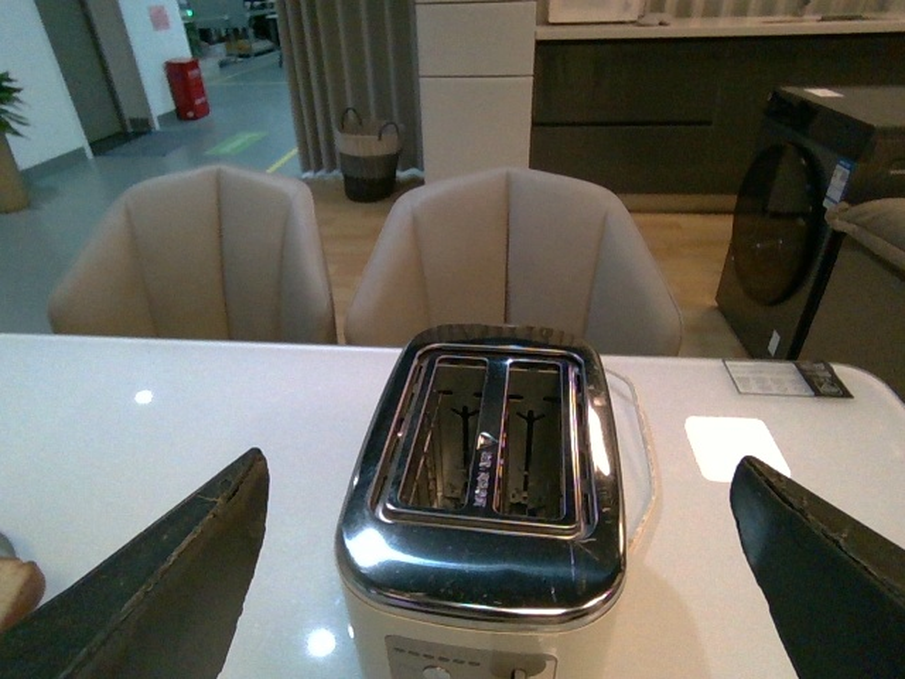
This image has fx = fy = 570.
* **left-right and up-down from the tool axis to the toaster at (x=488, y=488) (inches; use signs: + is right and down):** [0.4, 6.1]
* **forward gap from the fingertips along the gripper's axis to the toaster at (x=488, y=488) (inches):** 6.1
